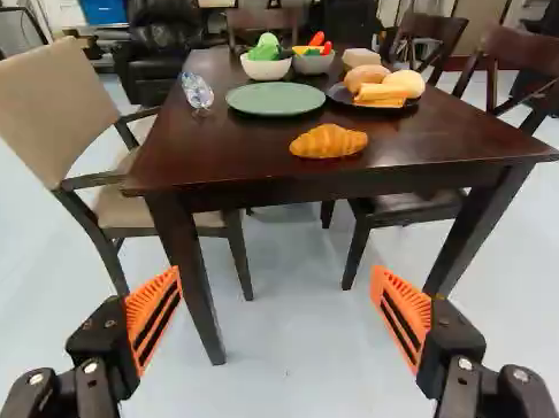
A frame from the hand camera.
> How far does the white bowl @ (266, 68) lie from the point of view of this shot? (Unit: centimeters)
Estimated at 84.1 cm.
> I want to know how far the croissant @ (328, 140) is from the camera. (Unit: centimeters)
Looks like 47.2 cm.
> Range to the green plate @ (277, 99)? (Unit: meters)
I'd say 0.725 m.
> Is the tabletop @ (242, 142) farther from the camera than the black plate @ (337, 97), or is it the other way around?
I'd go with the black plate.
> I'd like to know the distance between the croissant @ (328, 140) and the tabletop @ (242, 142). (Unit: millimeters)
My estimate is 168 mm.
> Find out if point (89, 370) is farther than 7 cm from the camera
yes
